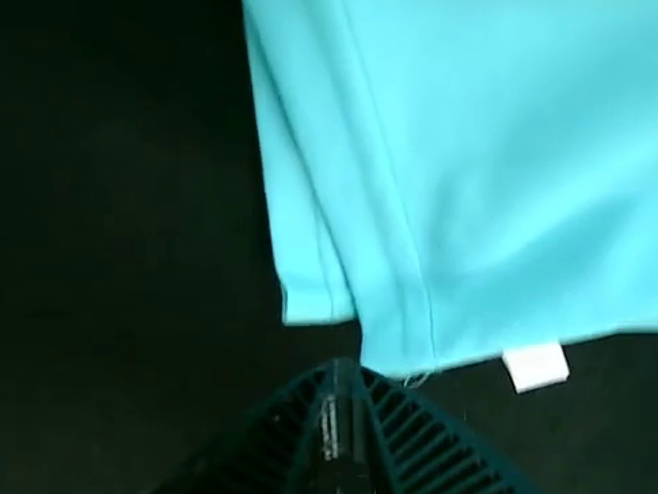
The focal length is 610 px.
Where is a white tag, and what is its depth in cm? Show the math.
Location: (536, 365)
Edges: (509, 373), (565, 358)
Span in the image = √((565 − 509)² + (373 − 358)²) = 58 px
True span ≈ 1.7 cm
Depth = focal length × true span ÷ span in the image = 610 × 1.7 ÷ 58 = 17.9 cm
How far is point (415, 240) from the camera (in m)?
0.169
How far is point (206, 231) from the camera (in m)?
0.178
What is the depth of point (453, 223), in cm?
16.7
